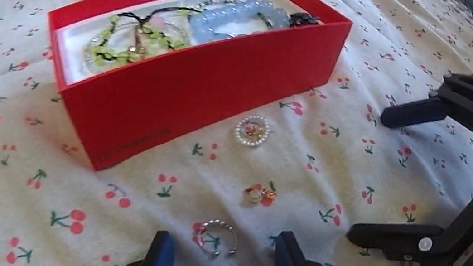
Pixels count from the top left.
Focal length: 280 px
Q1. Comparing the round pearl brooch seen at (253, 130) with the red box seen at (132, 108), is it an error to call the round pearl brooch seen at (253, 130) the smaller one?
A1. No.

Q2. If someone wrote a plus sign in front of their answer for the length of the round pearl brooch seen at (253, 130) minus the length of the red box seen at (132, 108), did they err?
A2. Yes.

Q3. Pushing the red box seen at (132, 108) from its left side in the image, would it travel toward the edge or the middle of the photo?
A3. The middle.

